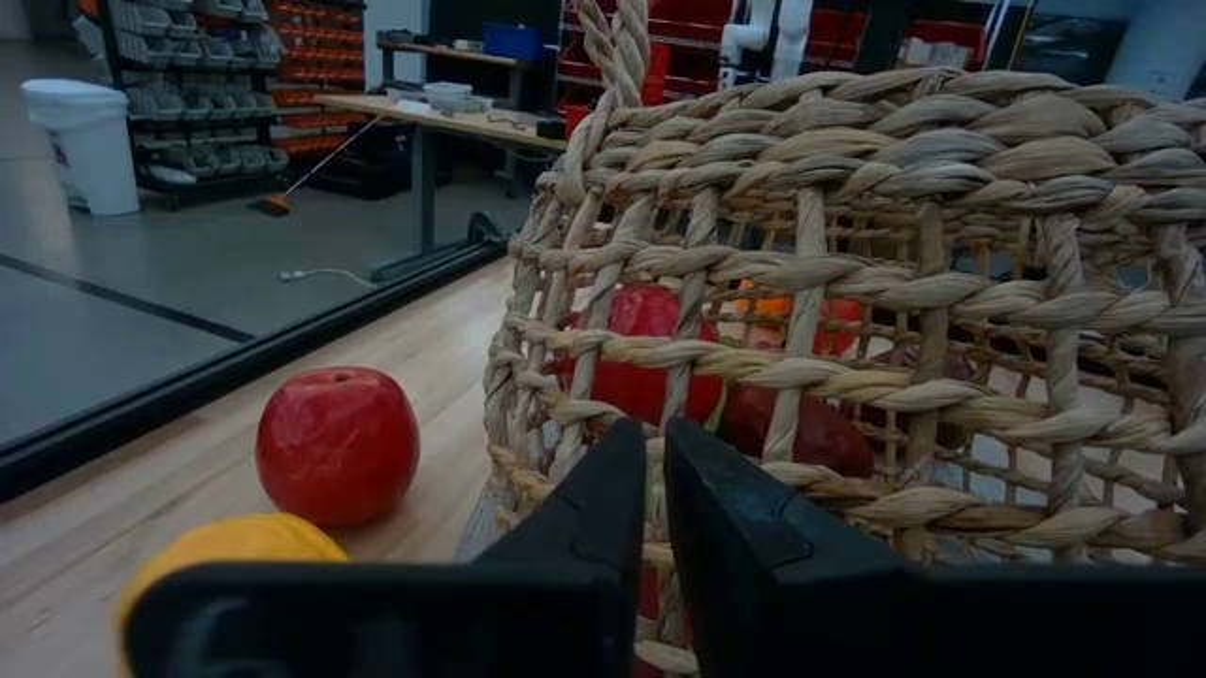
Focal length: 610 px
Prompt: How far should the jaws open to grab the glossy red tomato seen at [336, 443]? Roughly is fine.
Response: Somewhere near 78 millimetres.

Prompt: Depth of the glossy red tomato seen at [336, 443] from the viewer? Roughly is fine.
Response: That's 296 millimetres.

